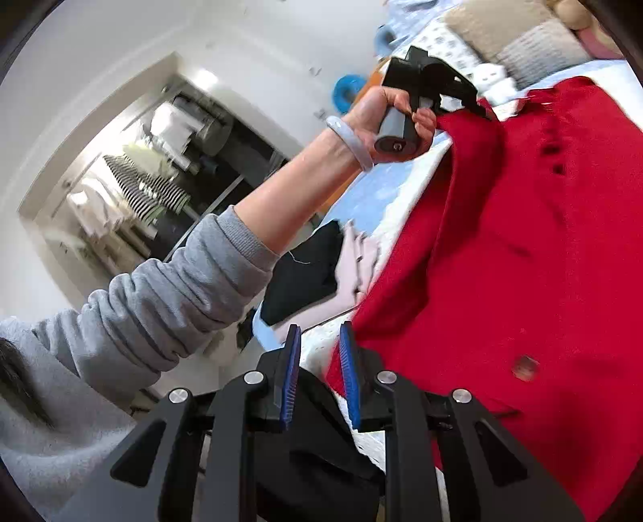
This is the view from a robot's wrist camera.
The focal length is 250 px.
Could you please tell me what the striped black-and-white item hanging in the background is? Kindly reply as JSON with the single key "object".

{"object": "garment"}

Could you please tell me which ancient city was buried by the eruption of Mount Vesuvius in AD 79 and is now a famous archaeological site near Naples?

Pompeii

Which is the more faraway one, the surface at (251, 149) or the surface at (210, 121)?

The surface at (251, 149)

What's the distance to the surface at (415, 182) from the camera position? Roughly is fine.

~0.6 m

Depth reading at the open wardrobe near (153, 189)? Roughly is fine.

~1.8 m

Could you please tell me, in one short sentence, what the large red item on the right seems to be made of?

It seems to be made of a thick woven or knitted fabric.

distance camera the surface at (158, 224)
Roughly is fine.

~2.4 m

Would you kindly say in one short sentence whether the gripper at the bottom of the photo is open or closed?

The gripper is open.

